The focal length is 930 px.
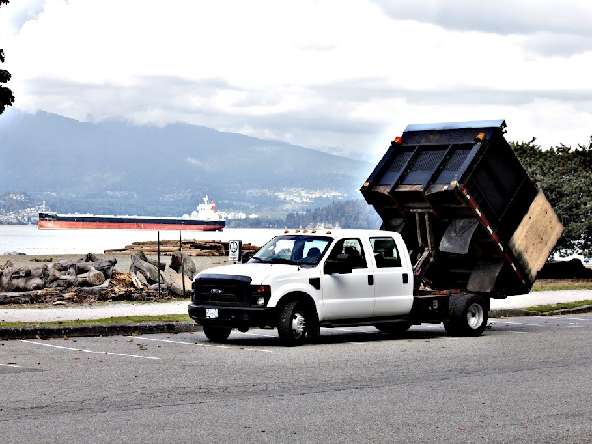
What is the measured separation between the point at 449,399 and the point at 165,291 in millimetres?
15294

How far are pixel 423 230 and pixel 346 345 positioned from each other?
3.74 metres

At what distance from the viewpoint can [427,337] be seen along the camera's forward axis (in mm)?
16746

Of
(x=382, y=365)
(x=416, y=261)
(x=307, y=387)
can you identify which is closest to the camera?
(x=307, y=387)

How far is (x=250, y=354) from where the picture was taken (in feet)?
44.6

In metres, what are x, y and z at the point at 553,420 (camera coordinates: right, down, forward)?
(2.44, 1.87, 8.79)

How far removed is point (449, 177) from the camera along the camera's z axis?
16.9 m

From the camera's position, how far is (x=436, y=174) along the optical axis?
17.2 metres

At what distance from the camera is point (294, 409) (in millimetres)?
9219

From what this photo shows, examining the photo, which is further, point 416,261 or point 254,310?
point 416,261

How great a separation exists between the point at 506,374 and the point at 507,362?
3.94 feet

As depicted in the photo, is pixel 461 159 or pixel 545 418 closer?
pixel 545 418

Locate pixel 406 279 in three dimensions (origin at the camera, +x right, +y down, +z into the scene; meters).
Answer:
(1.94, 1.01, 16.36)

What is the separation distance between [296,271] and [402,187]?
3.68m

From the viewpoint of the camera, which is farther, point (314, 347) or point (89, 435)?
point (314, 347)

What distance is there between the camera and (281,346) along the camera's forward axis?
14.7 meters

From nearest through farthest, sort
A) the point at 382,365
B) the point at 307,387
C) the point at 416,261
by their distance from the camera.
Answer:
1. the point at 307,387
2. the point at 382,365
3. the point at 416,261

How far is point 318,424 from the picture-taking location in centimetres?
849

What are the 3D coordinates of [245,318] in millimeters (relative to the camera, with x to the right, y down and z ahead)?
(-782, 1489, 14367)

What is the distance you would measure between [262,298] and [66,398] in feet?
17.0

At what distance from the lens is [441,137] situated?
1777cm

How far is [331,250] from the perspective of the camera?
1558 centimetres

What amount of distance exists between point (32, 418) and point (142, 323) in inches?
312
